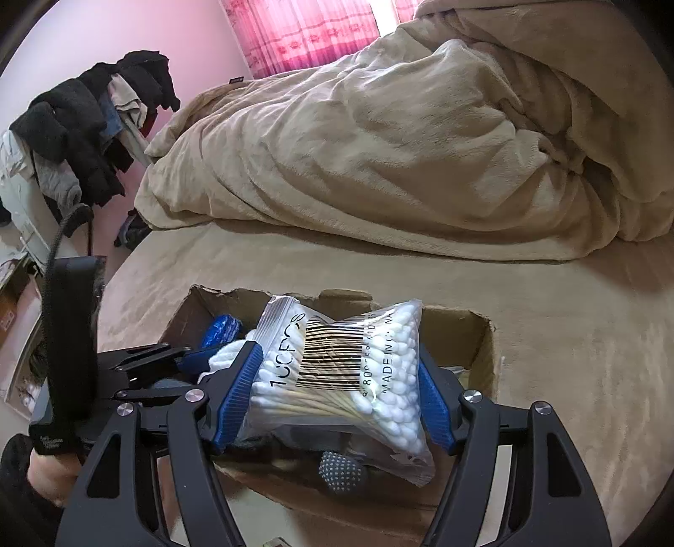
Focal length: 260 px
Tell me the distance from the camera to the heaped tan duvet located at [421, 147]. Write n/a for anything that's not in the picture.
7.9 inches
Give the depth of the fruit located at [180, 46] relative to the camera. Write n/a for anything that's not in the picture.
n/a
